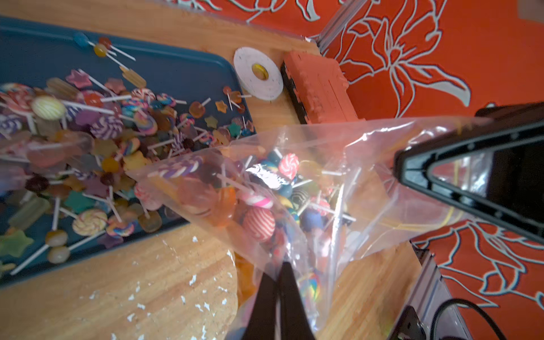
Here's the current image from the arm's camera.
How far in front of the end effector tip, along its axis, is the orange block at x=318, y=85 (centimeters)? 41.3 cm.
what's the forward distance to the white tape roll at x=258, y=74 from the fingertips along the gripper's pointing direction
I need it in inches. 16.0 in.
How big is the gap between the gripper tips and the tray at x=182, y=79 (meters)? 0.327 m.
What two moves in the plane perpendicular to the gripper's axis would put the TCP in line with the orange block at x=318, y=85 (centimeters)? 10.1 cm to the right; 4.1 cm up.
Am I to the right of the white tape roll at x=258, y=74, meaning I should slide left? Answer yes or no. Yes.
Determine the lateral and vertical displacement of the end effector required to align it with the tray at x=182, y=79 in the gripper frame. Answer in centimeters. 15.5 cm to the left; 6.3 cm up.
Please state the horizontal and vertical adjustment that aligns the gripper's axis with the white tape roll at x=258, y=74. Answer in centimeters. 3.7 cm to the left; 6.4 cm up.
